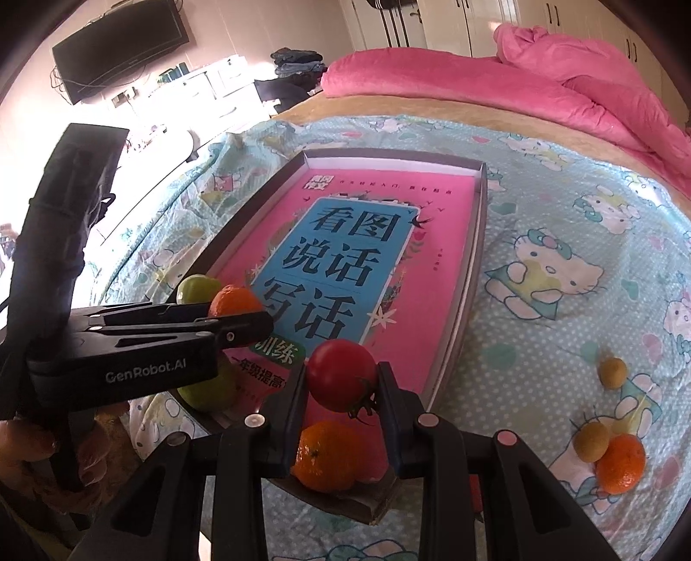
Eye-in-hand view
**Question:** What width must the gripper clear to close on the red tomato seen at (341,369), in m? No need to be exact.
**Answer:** I'd estimate 0.03 metres.

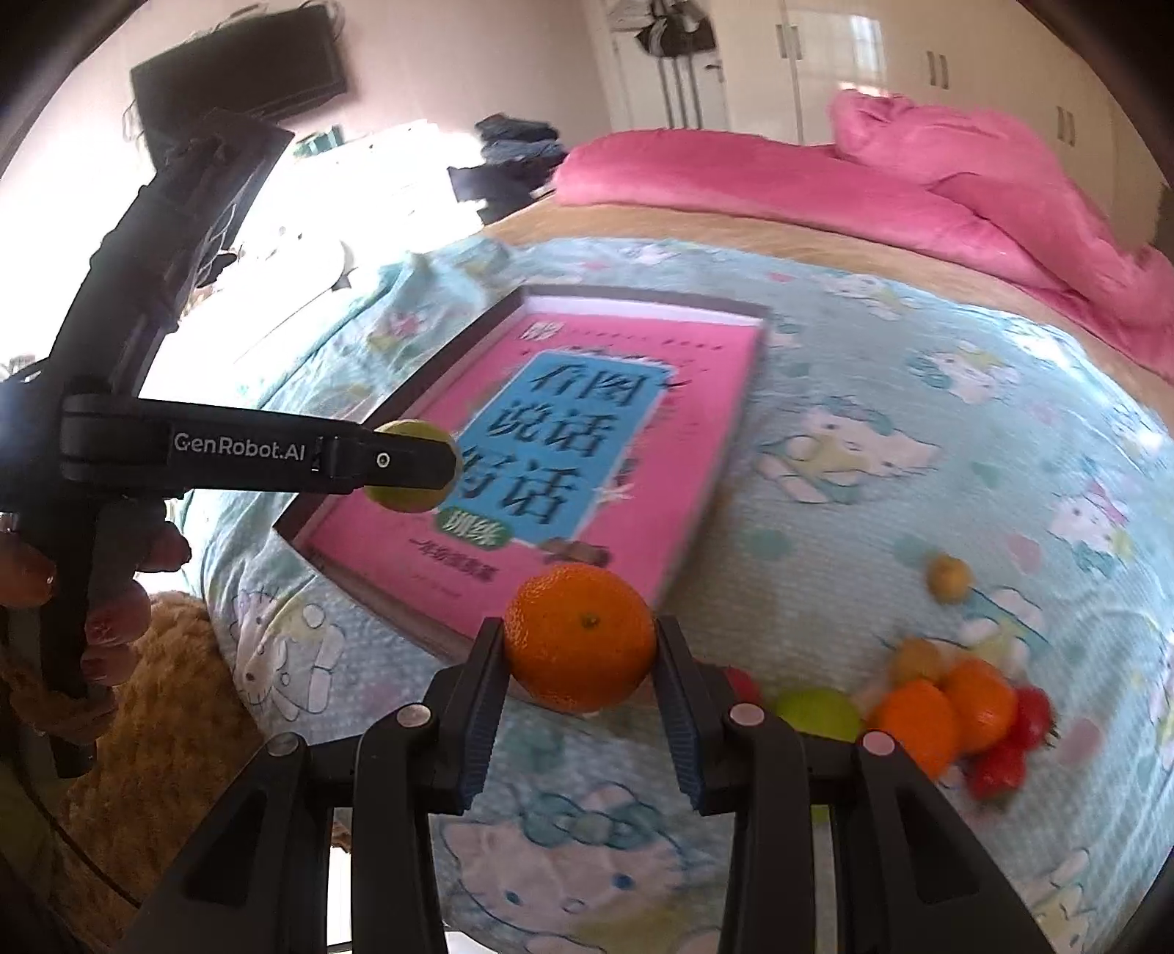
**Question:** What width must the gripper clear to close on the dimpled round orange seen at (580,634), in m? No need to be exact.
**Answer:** I'd estimate 0.04 metres.

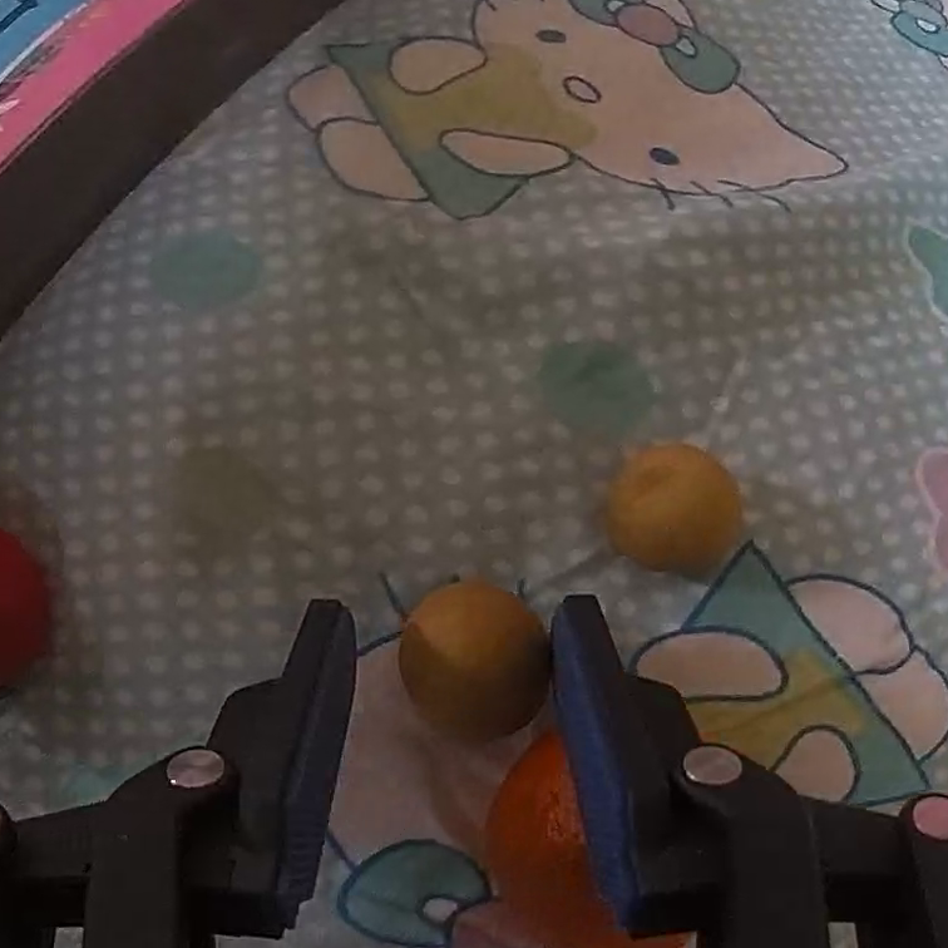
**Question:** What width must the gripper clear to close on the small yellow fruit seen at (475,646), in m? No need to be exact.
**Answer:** I'd estimate 0.02 metres.

